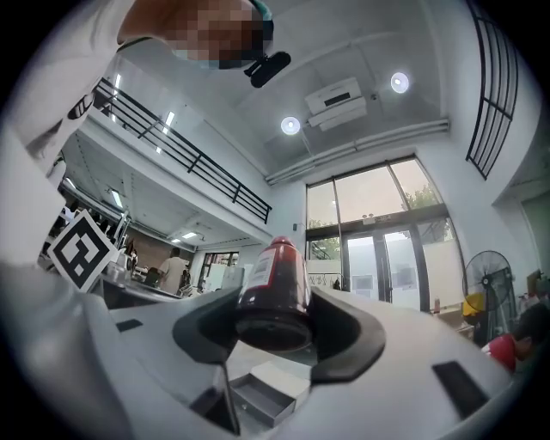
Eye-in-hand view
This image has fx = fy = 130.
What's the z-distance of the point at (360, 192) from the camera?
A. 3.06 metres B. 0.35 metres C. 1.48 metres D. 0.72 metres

A

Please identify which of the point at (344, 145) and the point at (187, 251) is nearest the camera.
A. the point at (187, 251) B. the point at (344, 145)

B

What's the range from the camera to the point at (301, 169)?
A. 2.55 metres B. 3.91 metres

B

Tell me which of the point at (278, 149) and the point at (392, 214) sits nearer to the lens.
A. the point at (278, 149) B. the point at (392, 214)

B

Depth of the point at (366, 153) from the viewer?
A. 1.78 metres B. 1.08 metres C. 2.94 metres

C

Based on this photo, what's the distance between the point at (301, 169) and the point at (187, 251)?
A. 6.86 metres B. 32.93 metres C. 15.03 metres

A

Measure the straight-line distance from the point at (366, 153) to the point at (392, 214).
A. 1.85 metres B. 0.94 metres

A

